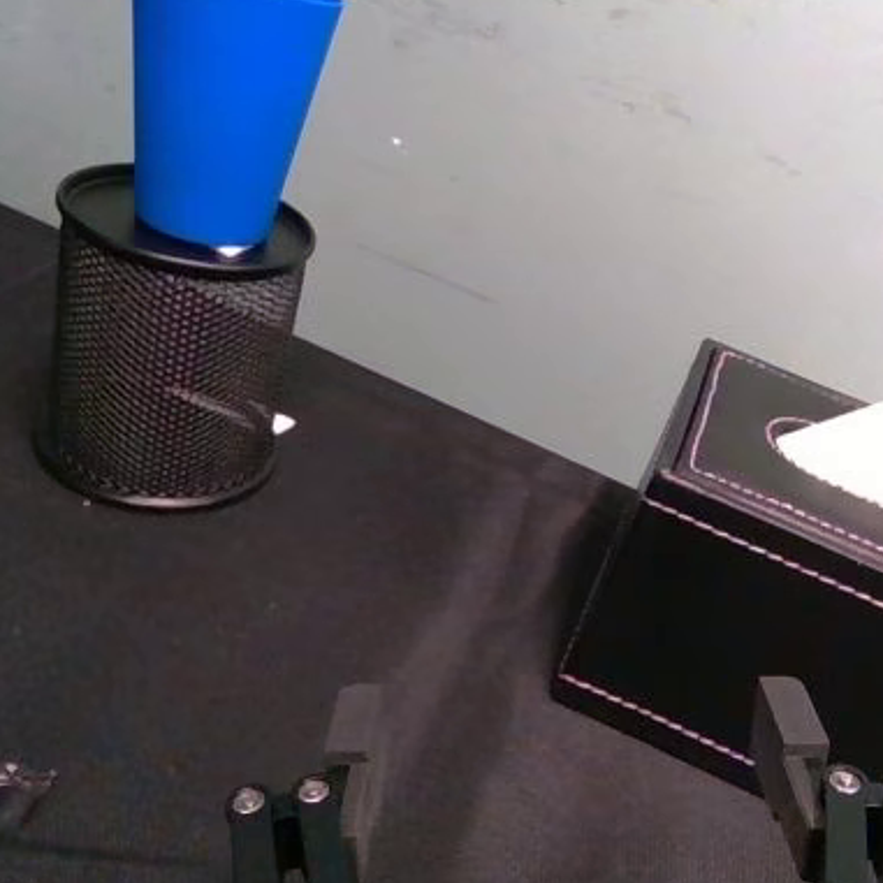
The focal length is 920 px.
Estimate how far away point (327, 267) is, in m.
0.755
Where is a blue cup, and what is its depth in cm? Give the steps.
Location: (235, 33)
Edges: (134, 74), (300, 128)
Size in pixels = √((300 - 134)² + (128 - 74)²) = 175 px
Real size ≈ 5.0 cm
Depth = focal length × real size / size in pixels = 920 × 5.0 / 175 = 26.3 cm
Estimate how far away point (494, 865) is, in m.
0.242
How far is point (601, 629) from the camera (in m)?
0.288
